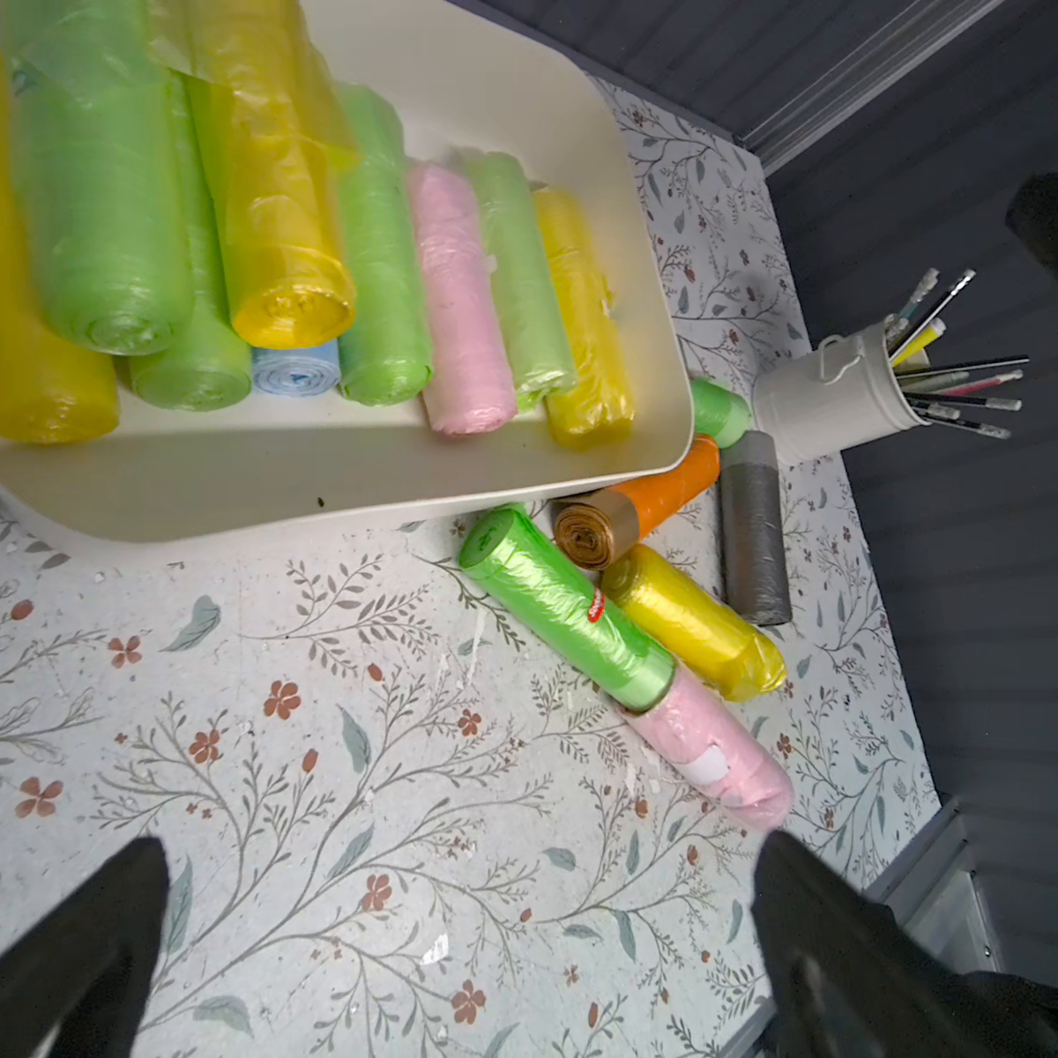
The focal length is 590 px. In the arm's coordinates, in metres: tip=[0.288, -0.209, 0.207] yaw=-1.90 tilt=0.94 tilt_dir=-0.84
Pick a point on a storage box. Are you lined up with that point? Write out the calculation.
Storage box: pixel (259, 465)
Spot straight below the gripper: (200, 784)
Error right in the picture: about 0.009 m
Error up in the picture: about 0.133 m
Picture right, in the arm's axes = (cos(yaw), sin(yaw)) = (cos(-1.90), sin(-1.90)) = (-0.323, -0.946)
Picture up, in the arm's axes = (-sin(yaw), cos(yaw)) = (0.946, -0.323)
Move = error right * picture right + error up * picture up = 0.009 * (-0.323, -0.946) + 0.133 * (0.946, -0.323) = (0.123, -0.051) m
Goal = tip + move = (0.288, -0.209) + (0.123, -0.051) = (0.411, -0.260) m
Length of the move = sqrt(0.123^2 + (-0.051)^2) = 0.133 m
Lined up (within 0.02 m)? 0.133 >= 0.02, so no
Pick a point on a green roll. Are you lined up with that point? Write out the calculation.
Green roll: pixel (512, 560)
Spot straight below the gripper: (200, 784)
Error right in the picture: about 0.135 m
Error up in the picture: about 0.099 m
Picture right, in the arm's axes = (cos(yaw), sin(yaw)) = (cos(-1.90), sin(-1.90)) = (-0.323, -0.946)
Picture up, in the arm's axes = (-sin(yaw), cos(yaw)) = (0.946, -0.323)
Move = error right * picture right + error up * picture up = 0.135 * (-0.323, -0.946) + 0.099 * (0.946, -0.323) = (0.050, -0.160) m
Goal = tip + move = (0.288, -0.209) + (0.050, -0.160) = (0.338, -0.369) m
Length of the move = sqrt(0.050^2 + (-0.160)^2) = 0.168 m
Lined up (within 0.02 m)? 0.168 >= 0.02, so no
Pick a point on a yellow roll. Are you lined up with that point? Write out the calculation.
Yellow roll: pixel (41, 380)
Spot straight below the gripper: (200, 784)
Error right in the picture: about -0.077 m
Error up in the picture: about 0.128 m
Picture right, in the arm's axes = (cos(yaw), sin(yaw)) = (cos(-1.90), sin(-1.90)) = (-0.323, -0.946)
Picture up, in the arm's axes = (-sin(yaw), cos(yaw)) = (0.946, -0.323)
Move = error right * picture right + error up * picture up = -0.077 * (-0.323, -0.946) + 0.128 * (0.946, -0.323) = (0.146, 0.031) m
Goal = tip + move = (0.288, -0.209) + (0.146, 0.031) = (0.434, -0.178) m
Length of the move = sqrt(0.146^2 + 0.031^2) = 0.149 m
Lined up (within 0.02 m)? 0.149 >= 0.02, so no
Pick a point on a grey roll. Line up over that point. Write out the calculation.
Grey roll: pixel (753, 534)
Spot straight below the gripper: (200, 784)
Error right in the picture: about 0.381 m
Error up in the picture: about 0.154 m
Picture right, in the arm's axes = (cos(yaw), sin(yaw)) = (cos(-1.90), sin(-1.90)) = (-0.323, -0.946)
Picture up, in the arm's axes = (-sin(yaw), cos(yaw)) = (0.946, -0.323)
Move = error right * picture right + error up * picture up = 0.381 * (-0.323, -0.946) + 0.154 * (0.946, -0.323) = (0.023, -0.410) m
Goal = tip + move = (0.288, -0.209) + (0.023, -0.410) = (0.311, -0.619) m
Length of the move = sqrt(0.023^2 + (-0.410)^2) = 0.411 m
Lined up already (within 0.02 m)? 0.411 >= 0.02, so no
